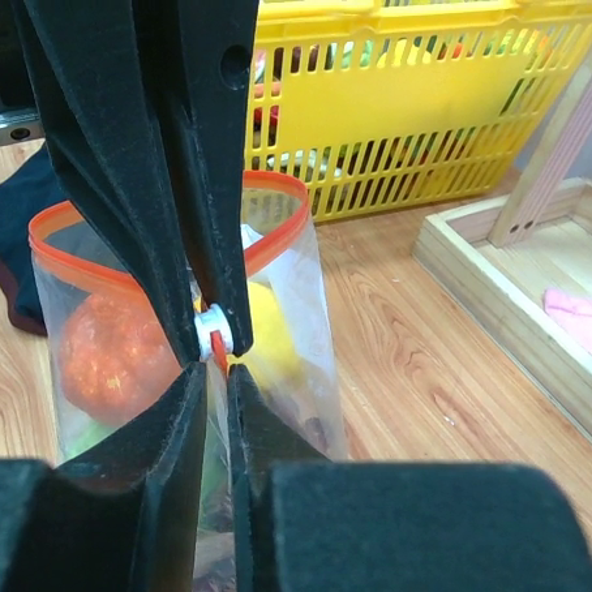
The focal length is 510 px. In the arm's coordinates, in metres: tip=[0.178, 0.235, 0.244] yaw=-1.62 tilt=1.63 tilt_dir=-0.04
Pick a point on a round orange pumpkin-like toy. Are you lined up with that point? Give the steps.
Round orange pumpkin-like toy: at (119, 364)
Where the gripper would land, going straight down: (216, 376)
Error right in the image: about -0.040 m
Error up in the image: about 0.044 m
Image right, in the arm's axes = (cos(yaw), sin(yaw)) = (cos(-1.62), sin(-1.62)) = (-0.049, -0.999)
Image up, in the arm's axes = (-sin(yaw), cos(yaw)) = (0.999, -0.049)
Move = error right * image right + error up * image up = -0.040 * (-0.049, -0.999) + 0.044 * (0.999, -0.049) = (0.046, 0.038) m
New position = tip + move = (0.178, 0.235) + (0.046, 0.038) = (0.224, 0.273) m
Distance to move = sqrt(0.046^2 + 0.038^2) = 0.060 m
Lined up (within 0.02 m)? 0.060 >= 0.02, so no
